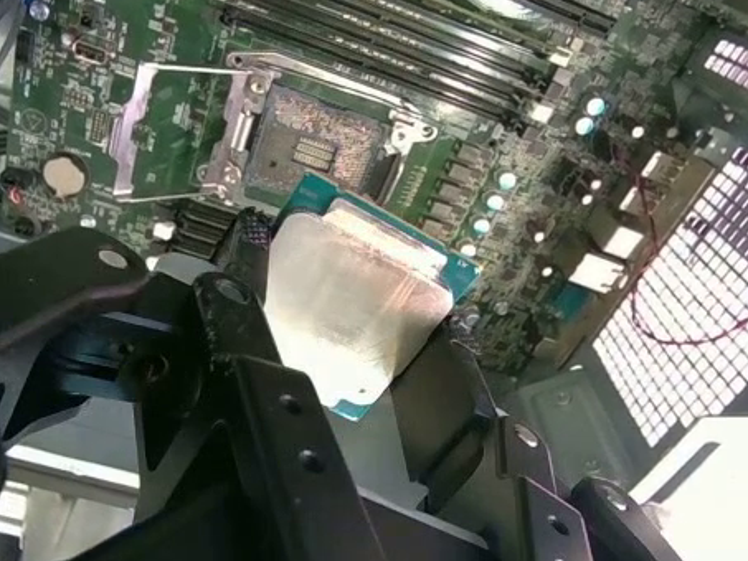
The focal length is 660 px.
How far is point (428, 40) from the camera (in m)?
0.28
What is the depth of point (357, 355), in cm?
14.8
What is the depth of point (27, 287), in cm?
8.7
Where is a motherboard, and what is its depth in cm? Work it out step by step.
Pixel: (478, 86)
Endpoints: (9, 157), (686, 157)
Size in pixels = 686 - 9 = 677 px
Physical size ≈ 32.4 cm
Distance = focal length * physical size / size in pixels = 660 * 32.4 / 677 = 31.6 cm
